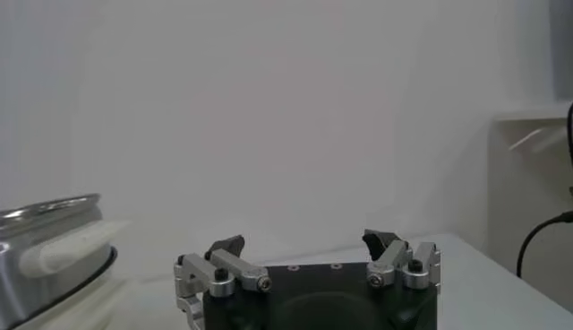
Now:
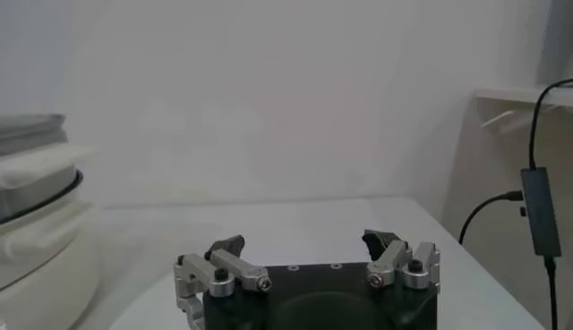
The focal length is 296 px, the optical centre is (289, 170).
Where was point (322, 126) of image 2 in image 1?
[345, 172]
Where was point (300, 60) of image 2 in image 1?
[314, 112]
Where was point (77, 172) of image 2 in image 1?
[112, 249]
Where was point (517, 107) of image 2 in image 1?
[545, 125]
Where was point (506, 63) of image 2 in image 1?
[519, 85]
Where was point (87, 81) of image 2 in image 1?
[116, 159]
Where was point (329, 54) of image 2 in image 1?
[341, 102]
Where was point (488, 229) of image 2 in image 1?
[546, 258]
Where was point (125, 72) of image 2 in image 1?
[151, 146]
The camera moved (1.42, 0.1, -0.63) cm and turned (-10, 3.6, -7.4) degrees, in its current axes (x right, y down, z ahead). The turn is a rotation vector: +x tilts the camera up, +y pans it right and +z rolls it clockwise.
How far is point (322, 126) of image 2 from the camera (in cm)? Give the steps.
In image 1: (345, 172)
Lens distortion: small
Corrected for the turn = (345, 172) rotated by (10, -3.6, 7.4) degrees = (329, 126)
Disparity in x = 329 − 322 = 7 px, too small to triangulate
Depth by eye ≈ 59.2 cm
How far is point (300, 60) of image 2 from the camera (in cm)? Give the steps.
In image 1: (314, 112)
Lens distortion: small
Corrected for the turn = (314, 112) rotated by (10, -3.6, 7.4) degrees = (307, 59)
Disparity in x = 307 − 300 = 7 px, too small to triangulate
Depth by eye ≈ 54.9 cm
